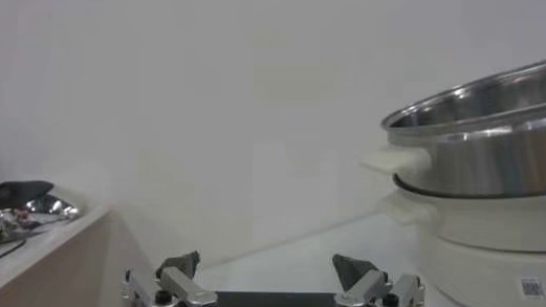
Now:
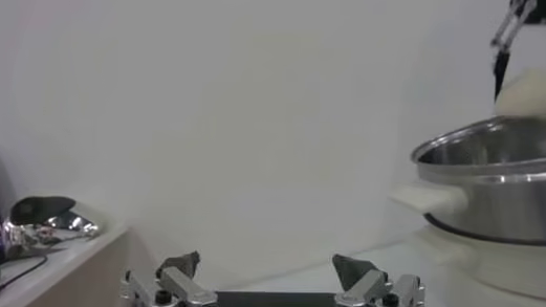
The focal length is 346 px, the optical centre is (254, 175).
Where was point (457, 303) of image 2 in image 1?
[427, 263]
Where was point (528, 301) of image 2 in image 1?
[488, 253]
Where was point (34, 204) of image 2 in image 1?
[10, 189]
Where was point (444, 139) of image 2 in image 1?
[415, 108]
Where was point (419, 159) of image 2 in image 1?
[390, 126]
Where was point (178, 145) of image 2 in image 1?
[156, 124]
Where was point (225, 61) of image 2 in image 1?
[200, 37]
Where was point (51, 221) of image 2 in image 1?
[30, 205]
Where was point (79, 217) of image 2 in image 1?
[58, 200]
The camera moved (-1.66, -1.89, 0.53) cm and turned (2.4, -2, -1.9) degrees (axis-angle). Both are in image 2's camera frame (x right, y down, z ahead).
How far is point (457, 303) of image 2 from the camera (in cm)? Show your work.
Match in image 1: (427, 263)
Lens distortion: small
With the camera's turn undone = (427, 263) rotated by (-2.4, 2, 1.9) degrees = (441, 286)
Disparity in y = 286 - 303 = -17 px
Pixels from centre = 286 - 175 = 111 px
Depth = (focal length * move down - pixels from centre * move ahead) / disparity = (346 * (-1.89) - 111 * 0.53) / (-17) = (-653.94 - 58.83) / (-17) = -712.77 / (-17) = 41.9 cm
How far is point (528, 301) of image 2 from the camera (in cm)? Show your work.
Match in image 1: (488, 253)
Lens distortion: small
With the camera's turn undone = (488, 253) rotated by (-2.4, 2, 1.9) degrees = (506, 279)
Disparity in x = 506 - 528 = -22 px
Pixels from centre = 506 - 254 = 252 px
Depth = (focal length * move right - pixels from centre * move ahead) / disparity = (346 * (-1.66) - 252 * 0.53) / (-22) = (-574.36 - 133.56) / (-22) = -707.92 / (-22) = 32.2 cm
